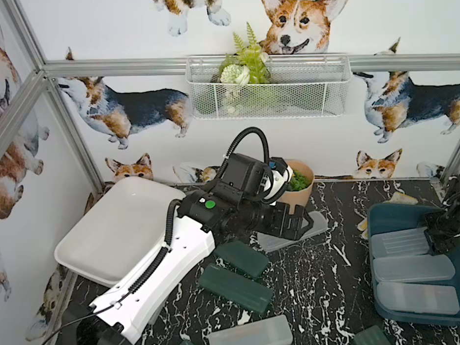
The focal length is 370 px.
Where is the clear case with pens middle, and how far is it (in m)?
(230, 342), 0.887 m
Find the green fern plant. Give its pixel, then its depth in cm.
(247, 65), 83.9 cm
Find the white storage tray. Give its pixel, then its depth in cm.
(96, 243), 109.0 cm
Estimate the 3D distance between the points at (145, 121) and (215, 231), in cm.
69.7
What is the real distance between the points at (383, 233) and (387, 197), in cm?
19.2
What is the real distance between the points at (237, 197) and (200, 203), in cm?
6.3
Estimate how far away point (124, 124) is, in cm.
109.9
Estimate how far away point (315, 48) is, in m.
0.95
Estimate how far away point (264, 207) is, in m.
0.67
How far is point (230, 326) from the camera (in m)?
0.92
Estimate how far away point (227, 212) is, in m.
0.55
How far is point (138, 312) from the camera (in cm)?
45.8
